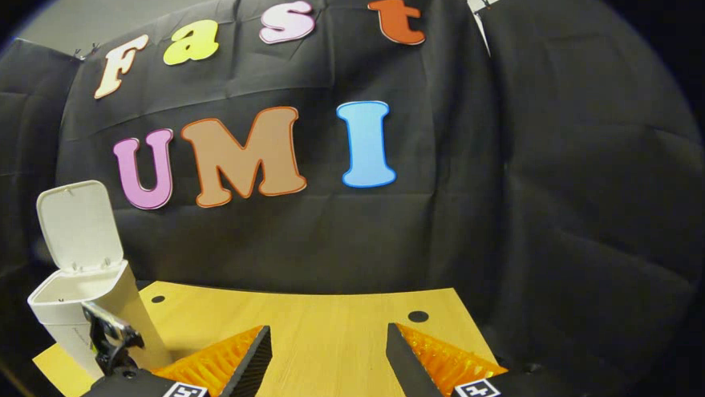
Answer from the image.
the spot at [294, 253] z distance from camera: 756 mm
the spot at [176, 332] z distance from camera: 469 mm
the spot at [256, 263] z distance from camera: 750 mm
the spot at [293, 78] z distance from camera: 715 mm
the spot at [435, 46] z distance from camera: 745 mm
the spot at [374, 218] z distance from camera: 761 mm
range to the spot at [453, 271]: 799 mm
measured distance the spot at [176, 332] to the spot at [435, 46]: 1257 mm
